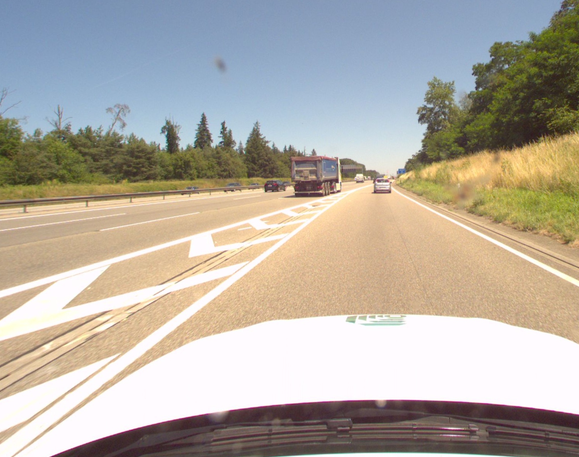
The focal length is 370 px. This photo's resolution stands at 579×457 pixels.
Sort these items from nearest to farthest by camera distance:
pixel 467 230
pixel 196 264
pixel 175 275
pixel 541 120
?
pixel 175 275 < pixel 196 264 < pixel 467 230 < pixel 541 120

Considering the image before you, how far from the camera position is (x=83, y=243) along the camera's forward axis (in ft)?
34.0

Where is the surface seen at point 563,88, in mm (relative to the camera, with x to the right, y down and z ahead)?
(18741, -9315, 21222)

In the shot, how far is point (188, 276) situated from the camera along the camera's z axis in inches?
254

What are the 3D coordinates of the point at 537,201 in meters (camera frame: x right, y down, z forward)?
(7.50, -0.71, 9.98)

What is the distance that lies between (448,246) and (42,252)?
8594 mm

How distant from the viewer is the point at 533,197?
434 inches

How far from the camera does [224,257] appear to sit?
776 cm

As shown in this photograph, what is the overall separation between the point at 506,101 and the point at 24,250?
1138 inches

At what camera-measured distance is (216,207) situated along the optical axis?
2039 cm

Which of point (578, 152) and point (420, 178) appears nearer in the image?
point (578, 152)

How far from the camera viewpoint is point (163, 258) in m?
7.98

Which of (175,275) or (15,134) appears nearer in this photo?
(175,275)

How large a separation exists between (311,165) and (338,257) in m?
22.6

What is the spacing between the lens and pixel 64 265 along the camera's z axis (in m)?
7.89

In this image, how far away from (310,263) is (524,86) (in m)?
26.7

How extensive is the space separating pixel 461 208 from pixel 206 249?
10.9 meters

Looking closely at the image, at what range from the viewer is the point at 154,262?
779 centimetres

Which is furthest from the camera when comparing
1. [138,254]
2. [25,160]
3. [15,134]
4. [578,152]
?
[15,134]

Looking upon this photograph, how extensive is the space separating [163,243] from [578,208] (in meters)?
10.4

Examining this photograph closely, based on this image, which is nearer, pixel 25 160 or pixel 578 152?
pixel 578 152

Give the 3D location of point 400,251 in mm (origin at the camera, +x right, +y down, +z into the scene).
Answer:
(2216, 459, 7177)

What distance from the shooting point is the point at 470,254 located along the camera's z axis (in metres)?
6.56
